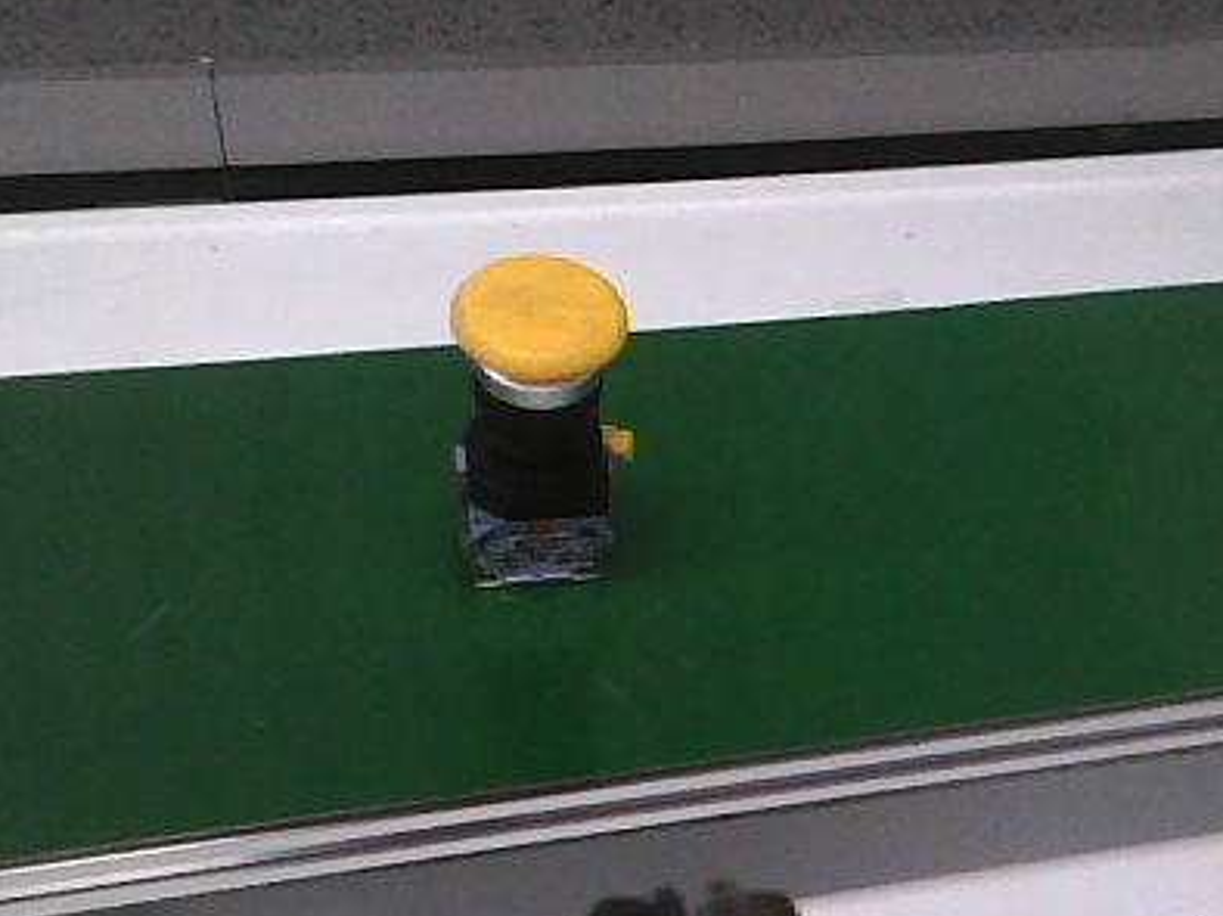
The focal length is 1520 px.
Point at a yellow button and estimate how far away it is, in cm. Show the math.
Location: (538, 315)
Endpoints: (451, 319), (628, 319)
Span in pixels = 628 - 451 = 177 px
True span ≈ 3.7 cm
Distance = focal length * true span / span in pixels = 1520 * 3.7 / 177 = 31.8 cm
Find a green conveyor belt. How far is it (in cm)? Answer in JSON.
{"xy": [13, 622], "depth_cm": 34.9}
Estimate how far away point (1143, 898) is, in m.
0.412
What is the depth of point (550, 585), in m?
0.371
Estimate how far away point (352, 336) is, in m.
0.520
